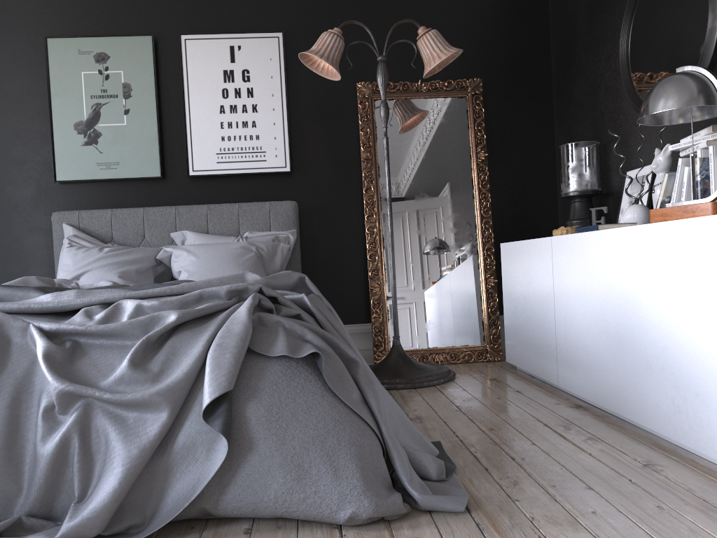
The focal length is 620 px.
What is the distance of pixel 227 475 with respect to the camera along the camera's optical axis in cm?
190

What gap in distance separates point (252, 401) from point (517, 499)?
0.91 metres

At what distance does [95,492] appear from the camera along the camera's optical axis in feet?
6.06

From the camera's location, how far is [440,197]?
478 cm

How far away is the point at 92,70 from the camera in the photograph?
4612 millimetres

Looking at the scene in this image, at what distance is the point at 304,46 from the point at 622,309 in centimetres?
324

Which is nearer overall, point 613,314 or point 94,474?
point 94,474

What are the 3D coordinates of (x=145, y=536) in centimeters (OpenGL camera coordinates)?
(-62, -74, -180)

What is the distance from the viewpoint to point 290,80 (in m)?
4.78

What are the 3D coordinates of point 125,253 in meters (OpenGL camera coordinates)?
(-1.54, 0.19, -4.12)

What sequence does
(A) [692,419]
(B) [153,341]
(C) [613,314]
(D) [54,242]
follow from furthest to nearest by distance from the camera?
(D) [54,242], (C) [613,314], (A) [692,419], (B) [153,341]

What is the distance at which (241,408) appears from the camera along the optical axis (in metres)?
1.95

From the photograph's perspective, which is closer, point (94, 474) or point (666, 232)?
point (94, 474)

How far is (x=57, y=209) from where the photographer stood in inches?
183

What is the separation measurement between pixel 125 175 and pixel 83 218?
443 millimetres

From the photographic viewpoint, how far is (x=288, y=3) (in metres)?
4.76

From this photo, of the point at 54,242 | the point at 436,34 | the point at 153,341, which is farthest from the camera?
the point at 54,242

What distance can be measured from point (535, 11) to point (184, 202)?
314 centimetres

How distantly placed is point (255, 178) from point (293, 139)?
421 mm

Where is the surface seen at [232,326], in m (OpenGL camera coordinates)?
(-0.42, -0.15, -2.08)

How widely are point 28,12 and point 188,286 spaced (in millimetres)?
3481

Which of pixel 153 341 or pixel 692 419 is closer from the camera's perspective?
pixel 153 341

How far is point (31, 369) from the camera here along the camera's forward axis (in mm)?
2035
